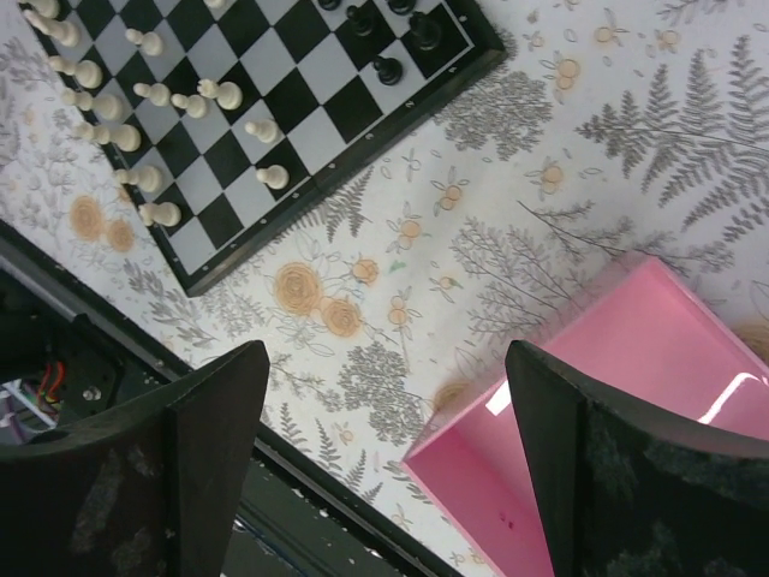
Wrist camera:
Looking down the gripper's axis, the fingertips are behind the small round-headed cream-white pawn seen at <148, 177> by 21.0 cm.
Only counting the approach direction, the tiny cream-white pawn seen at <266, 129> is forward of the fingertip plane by 20.2 cm.
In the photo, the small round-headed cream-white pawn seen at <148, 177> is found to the left of the gripper.
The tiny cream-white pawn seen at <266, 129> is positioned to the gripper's left.
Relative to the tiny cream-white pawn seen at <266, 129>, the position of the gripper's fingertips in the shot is lower.
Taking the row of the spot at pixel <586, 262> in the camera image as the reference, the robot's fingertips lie below it.
